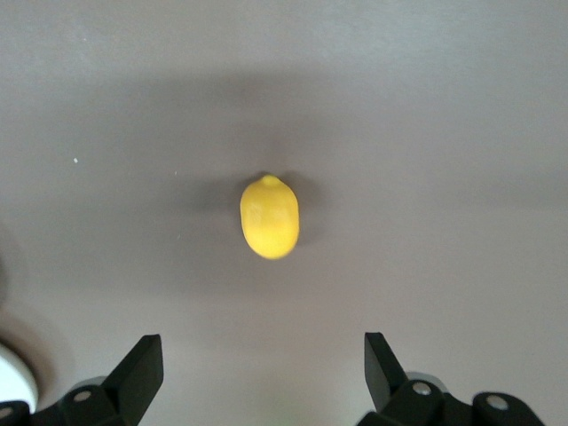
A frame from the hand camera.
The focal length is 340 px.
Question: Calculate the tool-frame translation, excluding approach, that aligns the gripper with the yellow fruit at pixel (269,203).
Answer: left by 4 millimeters and up by 49 millimeters

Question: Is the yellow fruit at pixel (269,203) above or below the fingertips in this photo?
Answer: above

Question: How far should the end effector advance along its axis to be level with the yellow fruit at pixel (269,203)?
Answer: 183 millimeters

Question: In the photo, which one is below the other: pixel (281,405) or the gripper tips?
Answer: pixel (281,405)

